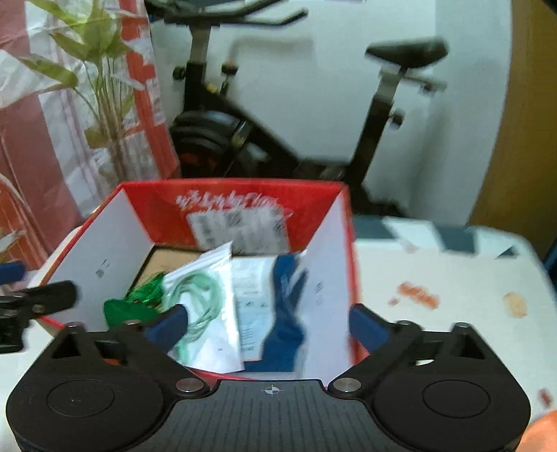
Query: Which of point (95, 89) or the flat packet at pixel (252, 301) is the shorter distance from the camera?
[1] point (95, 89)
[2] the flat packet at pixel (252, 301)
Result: [2] the flat packet at pixel (252, 301)
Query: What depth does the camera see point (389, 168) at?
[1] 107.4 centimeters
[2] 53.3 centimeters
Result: [1] 107.4 centimeters
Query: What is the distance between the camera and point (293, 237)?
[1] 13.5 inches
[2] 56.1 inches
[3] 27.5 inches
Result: [1] 13.5 inches
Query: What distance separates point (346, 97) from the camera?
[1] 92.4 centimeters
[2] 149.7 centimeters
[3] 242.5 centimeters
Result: [1] 92.4 centimeters
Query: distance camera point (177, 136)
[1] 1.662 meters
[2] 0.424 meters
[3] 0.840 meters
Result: [3] 0.840 meters
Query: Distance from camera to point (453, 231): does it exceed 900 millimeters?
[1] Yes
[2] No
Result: [2] No
